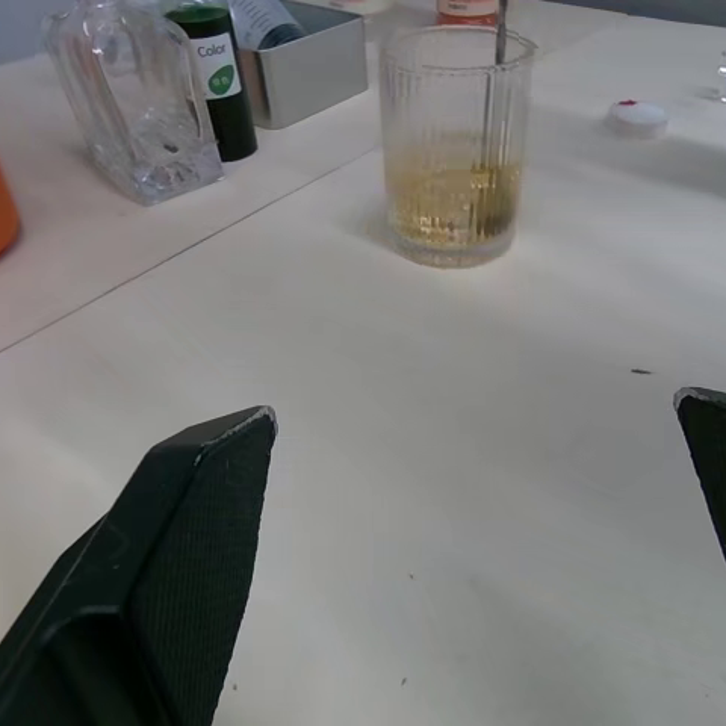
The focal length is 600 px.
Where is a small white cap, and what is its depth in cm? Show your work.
Location: (636, 120)
Endpoints: (609, 116), (667, 123)
Apparent span = √((667 - 609)² + (123 - 116)²) = 58 px
True span ≈ 4.0 cm
Distance = focal length · true span / apparent span = 600 · 4.0 / 58 = 41.4 cm
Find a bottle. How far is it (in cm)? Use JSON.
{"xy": [124, 61], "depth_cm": 30.8}
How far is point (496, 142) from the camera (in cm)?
27.1
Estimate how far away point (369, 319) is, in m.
0.275
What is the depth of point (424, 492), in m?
0.203
